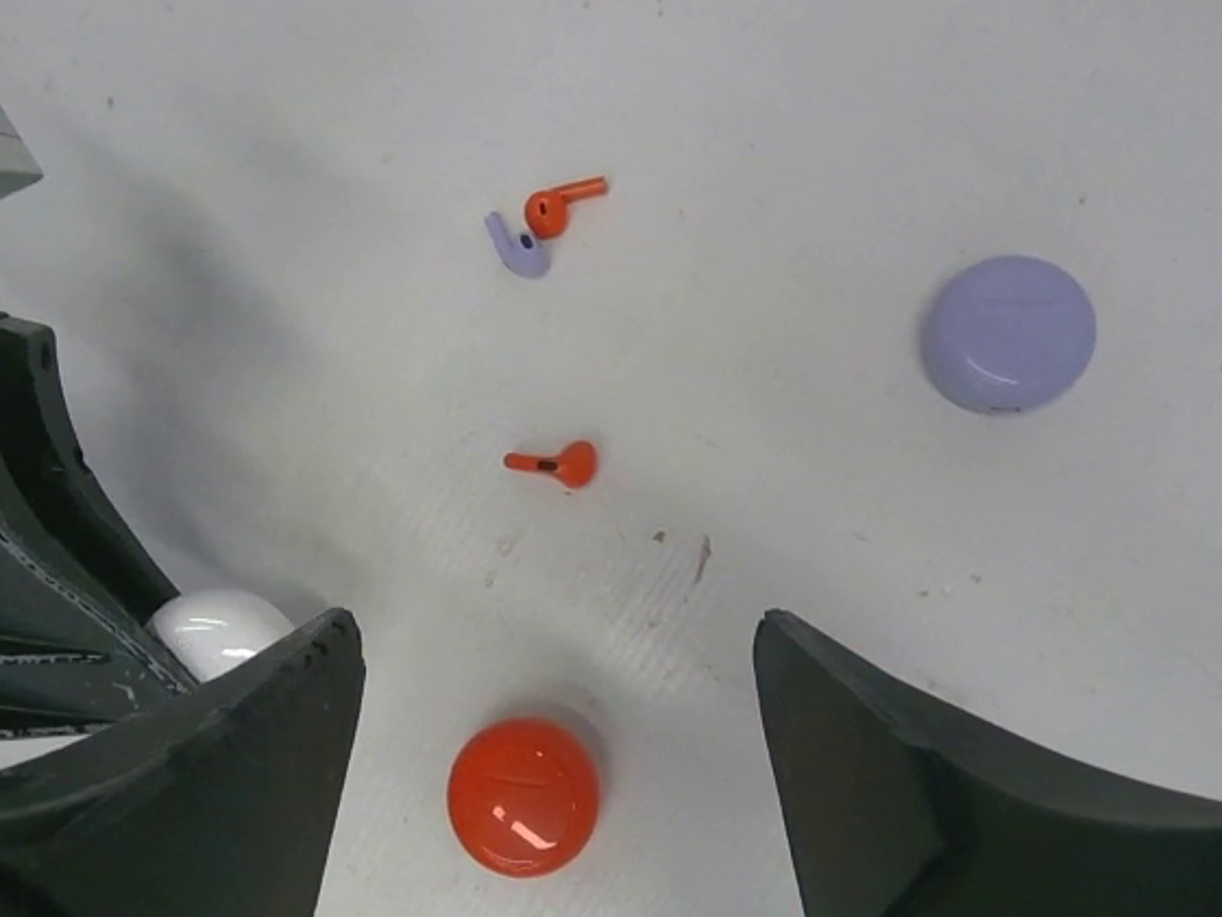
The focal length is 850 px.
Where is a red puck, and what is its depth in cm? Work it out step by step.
Pixel: (523, 800)
Edges: (523, 717), (523, 876)
Span in the image = 876 - 717 = 159 px
Physical span ≈ 4.8 cm
Depth = focal length * physical span / span in the image = 850 * 4.8 / 159 = 25.7 cm
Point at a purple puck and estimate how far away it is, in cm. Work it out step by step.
Pixel: (1011, 332)
Edges: (1008, 255), (1008, 412)
Span in the image = 412 - 255 = 157 px
Physical span ≈ 4.9 cm
Depth = focal length * physical span / span in the image = 850 * 4.9 / 157 = 26.5 cm
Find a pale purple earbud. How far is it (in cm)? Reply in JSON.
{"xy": [515, 245], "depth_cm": 30.3}
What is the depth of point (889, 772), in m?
0.091
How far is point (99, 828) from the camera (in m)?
0.065
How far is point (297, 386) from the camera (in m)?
0.324
